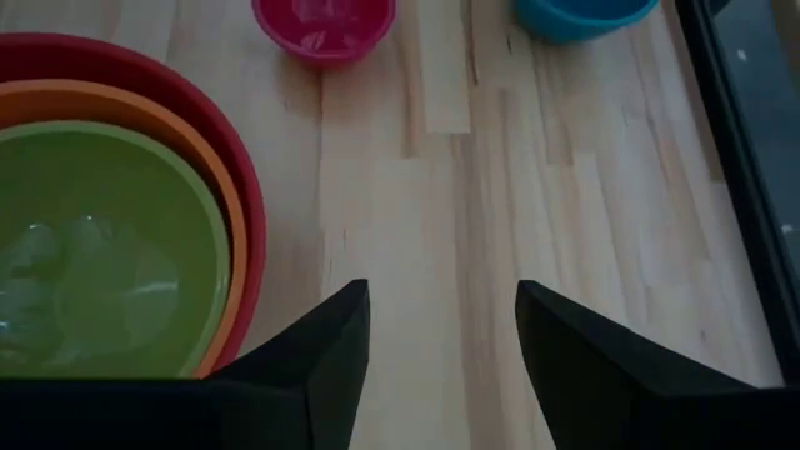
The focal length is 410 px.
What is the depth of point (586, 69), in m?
0.416
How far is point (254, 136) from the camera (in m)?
0.354
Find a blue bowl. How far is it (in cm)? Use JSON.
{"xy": [568, 20], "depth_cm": 34.8}
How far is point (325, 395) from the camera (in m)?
0.069
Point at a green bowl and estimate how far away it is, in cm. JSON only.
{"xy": [115, 256], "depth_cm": 27.6}
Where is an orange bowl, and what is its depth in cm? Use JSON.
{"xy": [38, 100], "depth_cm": 23.4}
